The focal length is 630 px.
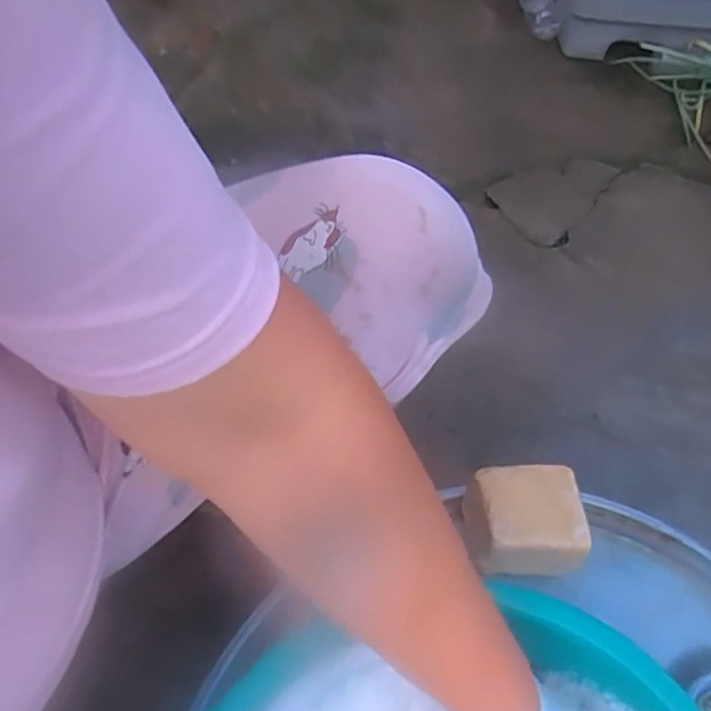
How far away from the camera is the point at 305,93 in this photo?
3.673 ft

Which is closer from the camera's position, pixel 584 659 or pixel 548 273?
pixel 584 659

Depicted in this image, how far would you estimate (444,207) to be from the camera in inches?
14.91

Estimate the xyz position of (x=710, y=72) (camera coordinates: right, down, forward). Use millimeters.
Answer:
(697, -556, 1124)

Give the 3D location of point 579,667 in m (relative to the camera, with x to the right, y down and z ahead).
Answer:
(0.148, 0.203, 0.415)

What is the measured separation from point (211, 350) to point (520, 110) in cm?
106.2

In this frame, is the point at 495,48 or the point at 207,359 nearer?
the point at 207,359

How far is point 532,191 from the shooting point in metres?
1.012

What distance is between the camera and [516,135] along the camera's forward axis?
106.2 cm

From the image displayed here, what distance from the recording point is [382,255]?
0.354m

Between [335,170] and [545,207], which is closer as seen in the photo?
[335,170]

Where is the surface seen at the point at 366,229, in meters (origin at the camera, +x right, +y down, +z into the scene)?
(0.007, -0.073, 0.353)

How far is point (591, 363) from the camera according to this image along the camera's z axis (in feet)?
2.917

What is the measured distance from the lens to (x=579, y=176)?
101.8cm

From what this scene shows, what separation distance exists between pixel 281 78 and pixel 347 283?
3.043 ft

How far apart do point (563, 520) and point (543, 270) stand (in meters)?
0.549

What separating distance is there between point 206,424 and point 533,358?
27.70 inches

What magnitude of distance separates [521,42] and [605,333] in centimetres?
64.0

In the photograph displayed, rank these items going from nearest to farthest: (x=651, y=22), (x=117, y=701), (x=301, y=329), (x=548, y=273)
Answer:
(x=301, y=329)
(x=117, y=701)
(x=548, y=273)
(x=651, y=22)

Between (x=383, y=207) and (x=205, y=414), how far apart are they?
0.533 ft

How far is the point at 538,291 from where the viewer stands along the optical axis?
3.134ft

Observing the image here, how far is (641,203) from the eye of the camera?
100.3 centimetres

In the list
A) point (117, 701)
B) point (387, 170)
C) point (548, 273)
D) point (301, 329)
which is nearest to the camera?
point (301, 329)
